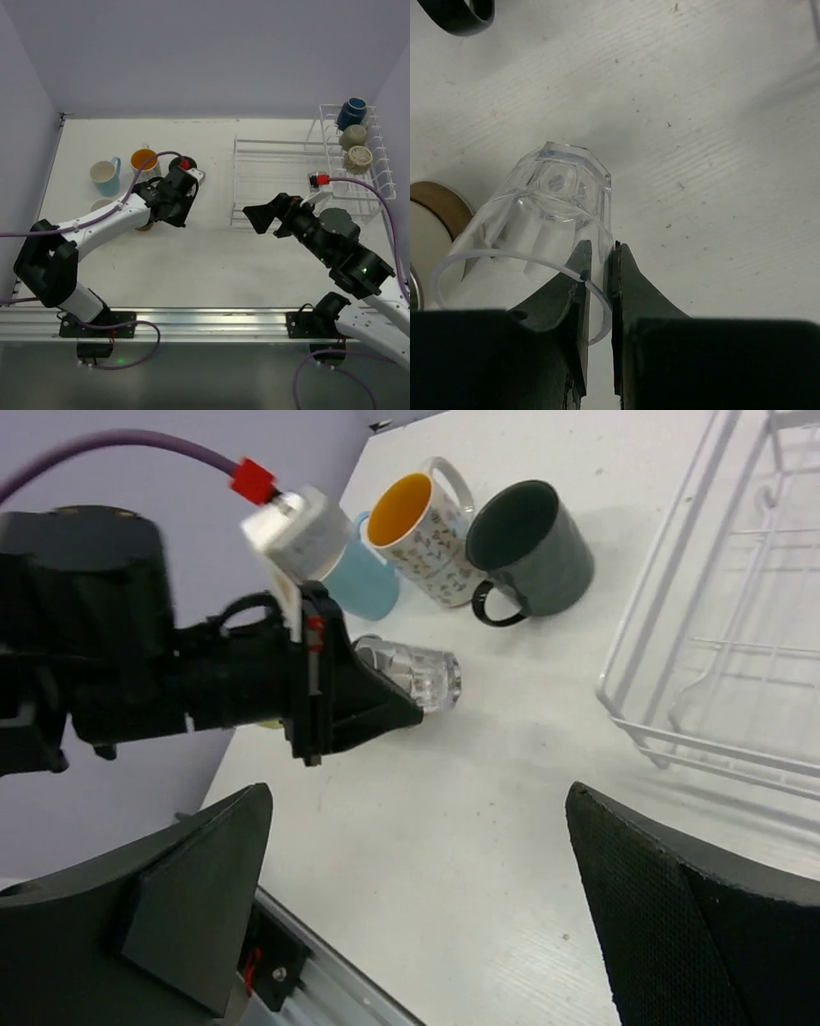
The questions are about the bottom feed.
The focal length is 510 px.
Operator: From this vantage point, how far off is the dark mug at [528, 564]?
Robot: ~409 mm
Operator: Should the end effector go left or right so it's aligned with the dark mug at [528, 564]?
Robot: right
